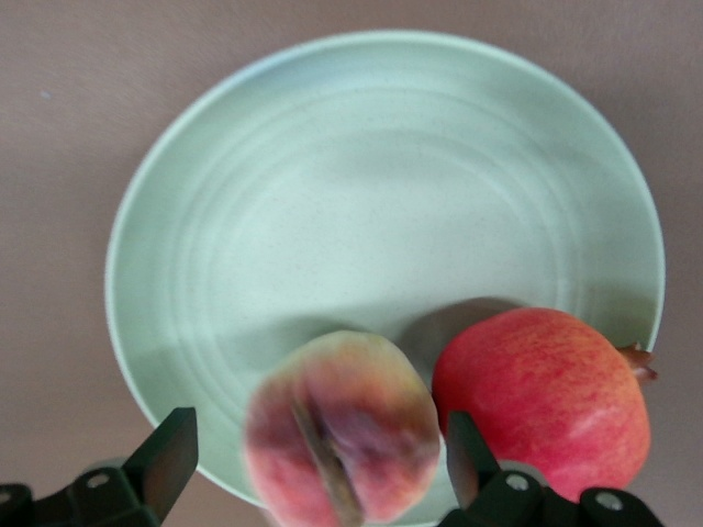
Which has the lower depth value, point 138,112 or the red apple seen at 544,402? The red apple seen at 544,402, I think.
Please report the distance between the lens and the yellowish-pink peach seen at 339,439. Depth: 0.149 m.
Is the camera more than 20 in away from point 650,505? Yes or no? no
